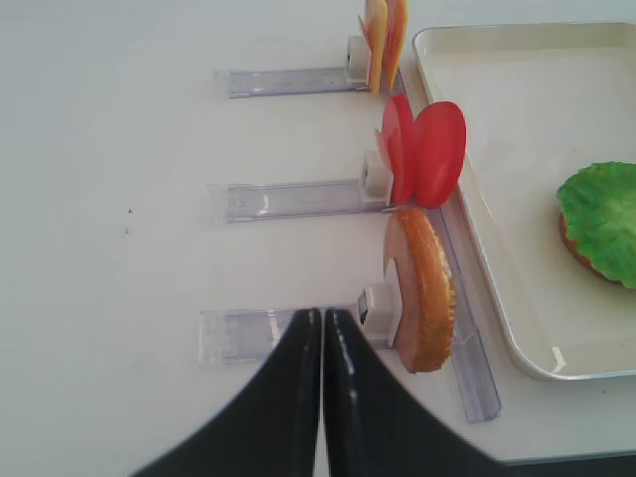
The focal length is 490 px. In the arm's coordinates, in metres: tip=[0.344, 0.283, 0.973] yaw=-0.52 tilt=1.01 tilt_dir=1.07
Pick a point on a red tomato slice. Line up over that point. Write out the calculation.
Red tomato slice: pixel (440, 124)
Going straight down, the gripper lands at: (330, 473)
Error right in the picture ≈ 0.083 m
Error up in the picture ≈ 0.205 m
Picture right, in the arm's axes = (cos(yaw), sin(yaw)) = (cos(-0.52), sin(-0.52)) = (0.868, -0.497)
Picture up, in the arm's axes = (-sin(yaw), cos(yaw)) = (0.497, 0.868)
Move = error right · picture right + error up · picture up = 0.083 · (0.868, -0.497) + 0.205 · (0.497, 0.868) = (0.174, 0.137) m
Target = tip + move = (0.344, 0.283) + (0.174, 0.137) = (0.518, 0.420) m
Length of the move = √(0.174² + 0.137²) = 0.221 m
Lined up already (within 0.02 m)? 0.221 ≥ 0.02, so no
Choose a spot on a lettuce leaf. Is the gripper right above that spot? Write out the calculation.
Lettuce leaf: pixel (597, 198)
Going straight down, the gripper lands at: (330, 473)
Error right in the picture ≈ 0.209 m
Error up in the picture ≈ 0.183 m
Picture right, in the arm's axes = (cos(yaw), sin(yaw)) = (cos(-0.52), sin(-0.52)) = (0.868, -0.497)
Picture up, in the arm's axes = (-sin(yaw), cos(yaw)) = (0.497, 0.868)
Move = error right · picture right + error up · picture up = 0.209 · (0.868, -0.497) + 0.183 · (0.497, 0.868) = (0.272, 0.055) m
Target = tip + move = (0.344, 0.283) + (0.272, 0.055) = (0.616, 0.338) m
Length of the move = √(0.272² + 0.055²) = 0.278 m
Lined up (within 0.02 m)? 0.278 ≥ 0.02, so no
